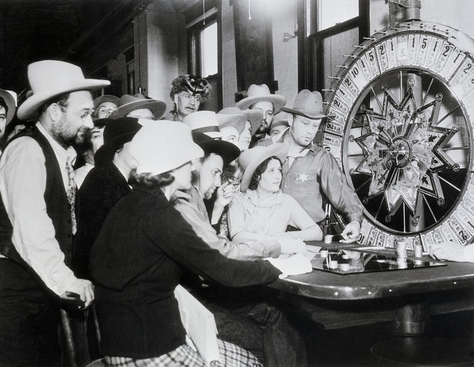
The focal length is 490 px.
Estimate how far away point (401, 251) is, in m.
2.492
